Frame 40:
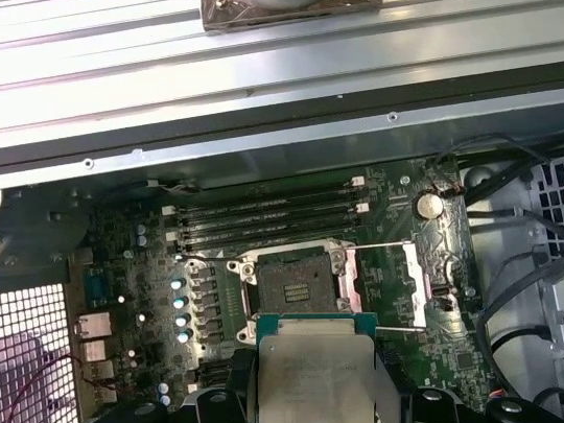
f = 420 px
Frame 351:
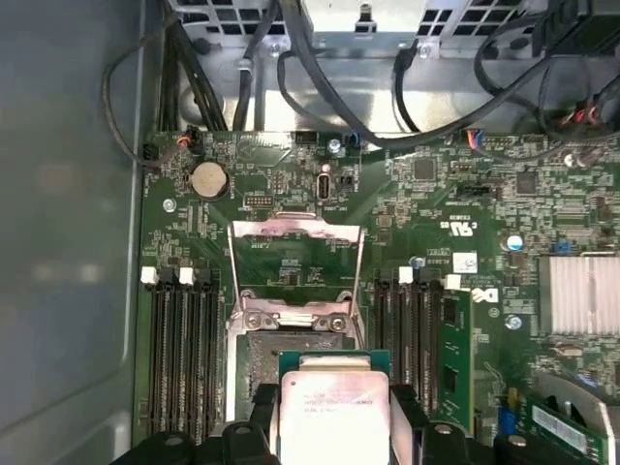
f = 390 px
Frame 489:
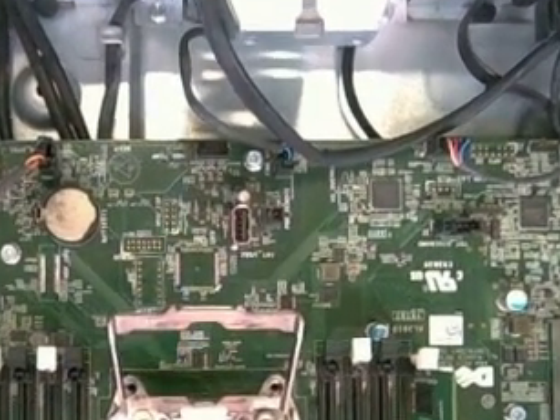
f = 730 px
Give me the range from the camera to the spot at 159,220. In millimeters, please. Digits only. 279
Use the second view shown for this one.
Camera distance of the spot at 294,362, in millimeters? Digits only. 155
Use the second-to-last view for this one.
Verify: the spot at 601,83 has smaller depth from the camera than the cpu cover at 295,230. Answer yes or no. No.
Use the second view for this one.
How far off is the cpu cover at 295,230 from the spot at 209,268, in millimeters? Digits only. 64
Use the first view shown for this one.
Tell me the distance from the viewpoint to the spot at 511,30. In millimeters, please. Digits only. 344
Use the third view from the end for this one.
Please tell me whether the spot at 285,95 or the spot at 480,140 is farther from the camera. spot at 285,95
